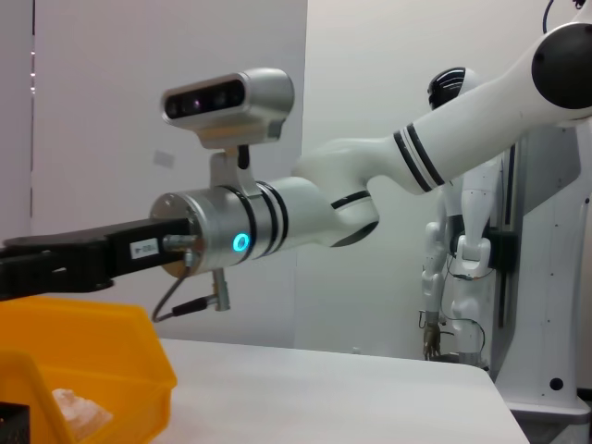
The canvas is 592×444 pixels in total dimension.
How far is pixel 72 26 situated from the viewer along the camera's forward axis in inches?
32.14

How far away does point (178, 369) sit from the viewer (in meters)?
0.69

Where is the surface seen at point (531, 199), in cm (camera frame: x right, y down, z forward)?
(82.6, -8.5, 194.4)

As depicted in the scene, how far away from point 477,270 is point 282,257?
1.11 meters

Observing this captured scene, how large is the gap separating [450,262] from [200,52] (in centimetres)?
165.9

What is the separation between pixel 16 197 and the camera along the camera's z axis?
79.8 cm

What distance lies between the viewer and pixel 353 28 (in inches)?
96.80

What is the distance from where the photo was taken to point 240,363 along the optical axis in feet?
2.33

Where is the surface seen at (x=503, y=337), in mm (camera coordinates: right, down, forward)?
(797, 422, 2117)

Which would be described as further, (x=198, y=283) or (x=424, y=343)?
(x=424, y=343)

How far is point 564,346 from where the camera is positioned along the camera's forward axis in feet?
6.67

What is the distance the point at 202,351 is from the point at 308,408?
0.23 meters

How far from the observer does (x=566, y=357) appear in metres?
2.04

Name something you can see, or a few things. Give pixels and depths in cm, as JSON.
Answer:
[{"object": "paper ball", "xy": [81, 411], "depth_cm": 45.0}]

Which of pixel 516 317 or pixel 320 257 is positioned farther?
pixel 320 257

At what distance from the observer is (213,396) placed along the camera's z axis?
1.990ft

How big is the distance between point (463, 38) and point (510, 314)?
1184 millimetres

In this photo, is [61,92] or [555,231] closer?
[61,92]
